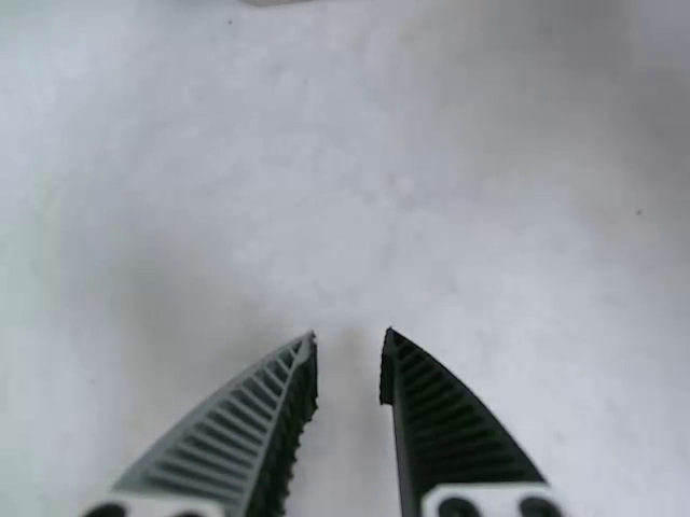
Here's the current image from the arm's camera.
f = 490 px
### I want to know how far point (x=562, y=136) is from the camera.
around 14.9 cm

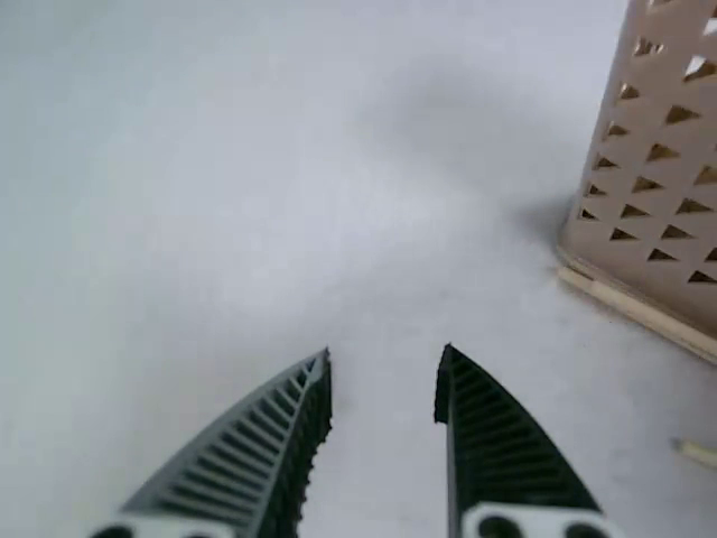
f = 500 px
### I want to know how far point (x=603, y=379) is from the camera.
around 19.9 cm

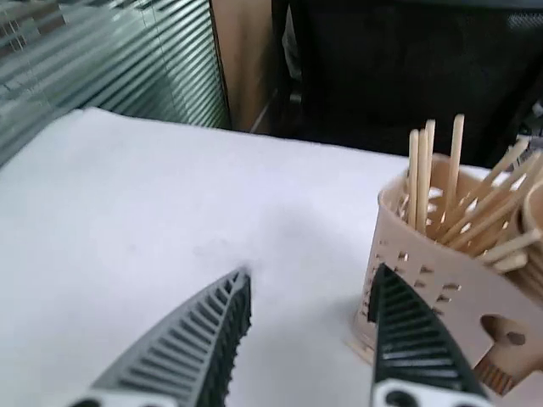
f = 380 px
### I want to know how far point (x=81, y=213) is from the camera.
around 46.9 cm

